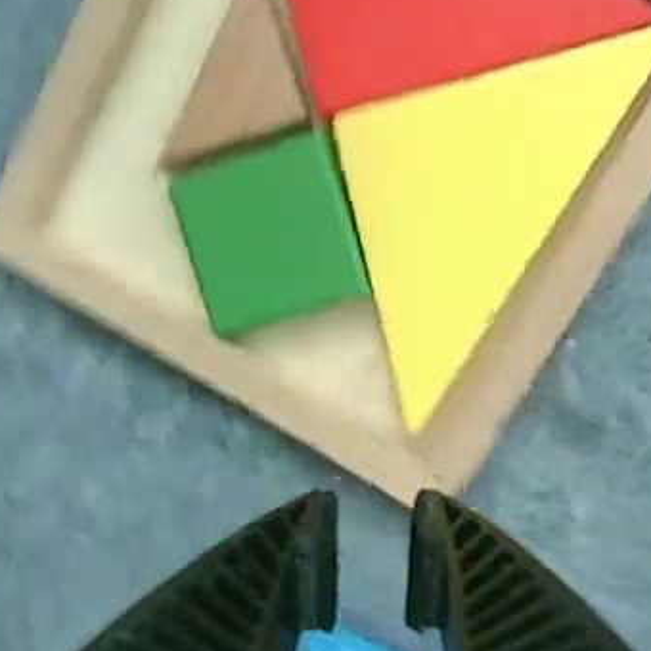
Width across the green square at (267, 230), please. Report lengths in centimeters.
Around 3.4 cm across.
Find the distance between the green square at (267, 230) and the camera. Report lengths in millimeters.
Roughly 174 mm.
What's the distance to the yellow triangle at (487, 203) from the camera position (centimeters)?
Looks like 16.7 cm.
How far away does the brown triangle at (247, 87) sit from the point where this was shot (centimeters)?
Estimated at 17.3 cm.
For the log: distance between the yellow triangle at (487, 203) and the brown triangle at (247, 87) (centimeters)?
About 5.3 cm.
